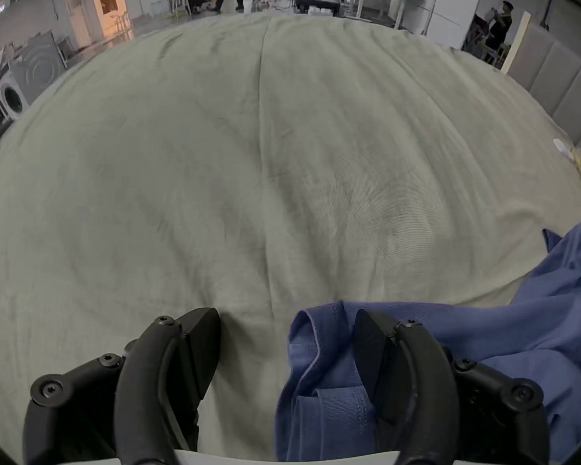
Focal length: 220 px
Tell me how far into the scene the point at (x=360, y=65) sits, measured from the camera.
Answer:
184 millimetres
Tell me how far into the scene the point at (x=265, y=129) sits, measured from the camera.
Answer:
131 millimetres
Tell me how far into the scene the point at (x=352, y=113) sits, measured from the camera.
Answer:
138 millimetres
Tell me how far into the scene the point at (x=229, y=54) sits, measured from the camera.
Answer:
186 millimetres
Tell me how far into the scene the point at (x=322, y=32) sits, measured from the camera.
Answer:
247 millimetres
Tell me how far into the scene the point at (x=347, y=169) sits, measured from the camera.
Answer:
123 millimetres
